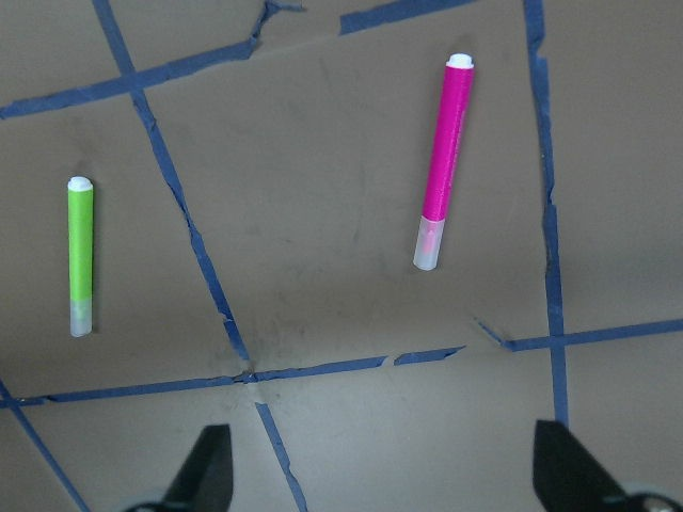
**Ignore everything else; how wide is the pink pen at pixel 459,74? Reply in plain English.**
The real width of the pink pen at pixel 459,74 is roughly 0.015 m.

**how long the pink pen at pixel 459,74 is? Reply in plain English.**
From one end to the other, the pink pen at pixel 459,74 is roughly 0.134 m.

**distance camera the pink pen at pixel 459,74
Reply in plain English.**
The pink pen at pixel 459,74 sits 0.272 m from the camera.

